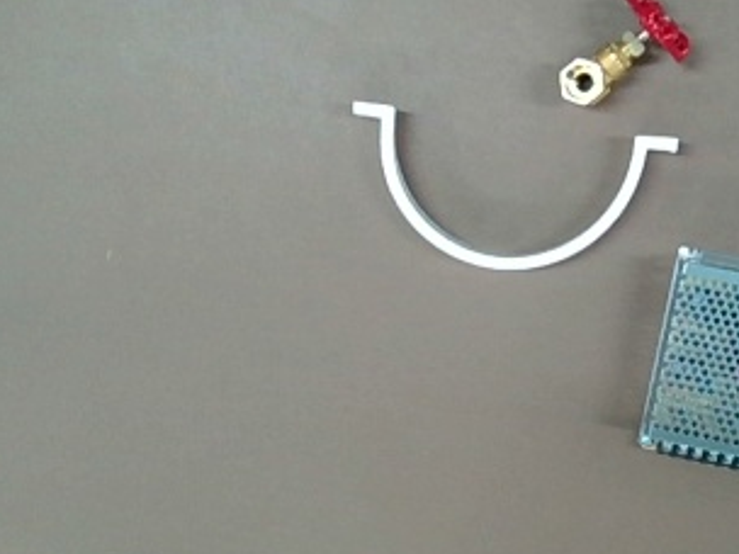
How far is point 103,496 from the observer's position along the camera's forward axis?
26.67 inches

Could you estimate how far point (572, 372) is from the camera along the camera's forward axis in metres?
0.59

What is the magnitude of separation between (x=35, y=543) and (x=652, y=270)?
1.523ft

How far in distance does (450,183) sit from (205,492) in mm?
268

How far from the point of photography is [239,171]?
2.046 ft

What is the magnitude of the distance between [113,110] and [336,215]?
0.531 ft

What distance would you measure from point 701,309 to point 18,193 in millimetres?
450

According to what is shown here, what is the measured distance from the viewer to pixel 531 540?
612 millimetres

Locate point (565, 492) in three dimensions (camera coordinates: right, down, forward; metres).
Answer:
(0.127, 0.140, 0.603)

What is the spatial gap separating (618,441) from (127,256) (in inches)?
13.52

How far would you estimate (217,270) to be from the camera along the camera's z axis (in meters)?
0.64

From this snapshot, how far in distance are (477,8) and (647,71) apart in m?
0.11

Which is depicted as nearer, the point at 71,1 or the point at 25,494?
the point at 71,1

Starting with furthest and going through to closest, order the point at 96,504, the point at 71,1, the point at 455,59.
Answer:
1. the point at 96,504
2. the point at 71,1
3. the point at 455,59

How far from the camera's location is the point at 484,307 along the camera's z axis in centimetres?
59.8

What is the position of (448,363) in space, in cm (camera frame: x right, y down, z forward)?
(5.2, 5.6, 60.9)

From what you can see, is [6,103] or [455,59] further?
[6,103]

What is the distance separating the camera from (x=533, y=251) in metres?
0.59

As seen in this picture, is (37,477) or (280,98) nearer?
(280,98)

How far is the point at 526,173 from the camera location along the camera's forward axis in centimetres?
58.2

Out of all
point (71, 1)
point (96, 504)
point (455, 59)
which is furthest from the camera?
point (96, 504)

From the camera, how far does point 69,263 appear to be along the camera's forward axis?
2.163 feet

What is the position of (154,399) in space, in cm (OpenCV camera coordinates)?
(-14.2, 8.2, 65.9)
